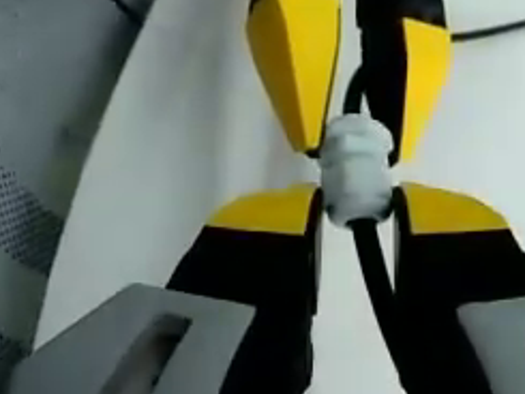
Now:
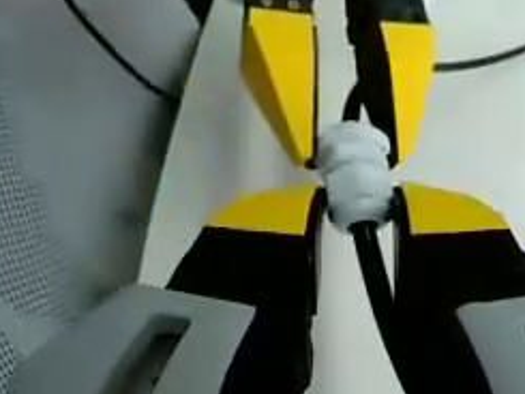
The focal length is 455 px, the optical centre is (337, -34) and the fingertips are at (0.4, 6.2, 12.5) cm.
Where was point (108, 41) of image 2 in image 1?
out of view
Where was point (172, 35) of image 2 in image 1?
out of view
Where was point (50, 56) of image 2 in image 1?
out of view
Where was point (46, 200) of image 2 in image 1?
out of view
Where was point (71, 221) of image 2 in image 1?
[14, 127]
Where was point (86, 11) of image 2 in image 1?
out of view
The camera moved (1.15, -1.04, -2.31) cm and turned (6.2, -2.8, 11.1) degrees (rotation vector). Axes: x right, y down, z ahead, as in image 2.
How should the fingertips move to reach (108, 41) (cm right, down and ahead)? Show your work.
Match in image 1: out of view, so can't triangulate
Estimated depth ~ 27.6 cm
Right of the camera ~ -15.5 cm
Down from the camera ~ 5.1 cm
Offset = (right, down, depth) - fingertips = (-15.5, 5.1, 27.6) - (0.4, 6.2, 12.5) = (-15.9, -1.1, 15.1) cm
Would the fingertips close on that exact spot? no
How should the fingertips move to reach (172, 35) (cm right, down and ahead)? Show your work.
Match in image 1: out of view, so can't triangulate
Estimated depth ~ 35.3 cm
Right of the camera ~ -13.5 cm
Down from the camera ~ 5.7 cm
Offset = (right, down, depth) - fingertips = (-13.5, 5.7, 35.3) - (0.4, 6.2, 12.5) = (-13.9, -0.5, 22.8) cm
Would the fingertips close on that exact spot? no
